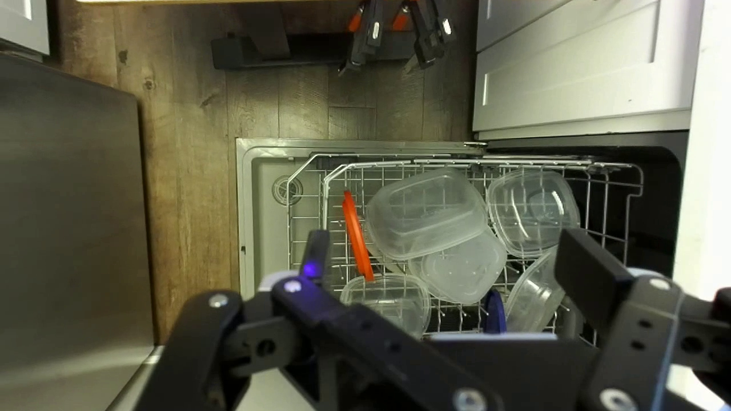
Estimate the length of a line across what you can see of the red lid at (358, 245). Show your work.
True span: about 14.6 cm
Edges: (344, 193), (368, 281)
Apparent span = sqrt((368 - 344)^2 + (281 - 193)^2) = 91 px
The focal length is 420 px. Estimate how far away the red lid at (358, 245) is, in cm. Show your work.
Distance = focal length * true span / apparent span = 420 * 14.6 / 91 = 67.4 cm
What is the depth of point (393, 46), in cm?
121.9
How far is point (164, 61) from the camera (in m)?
1.222
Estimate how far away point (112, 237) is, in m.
1.024
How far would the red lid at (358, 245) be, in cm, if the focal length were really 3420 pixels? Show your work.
Distance = focal length * true span / apparent span = 3420 * 14.6 / 91 = 548.7 cm
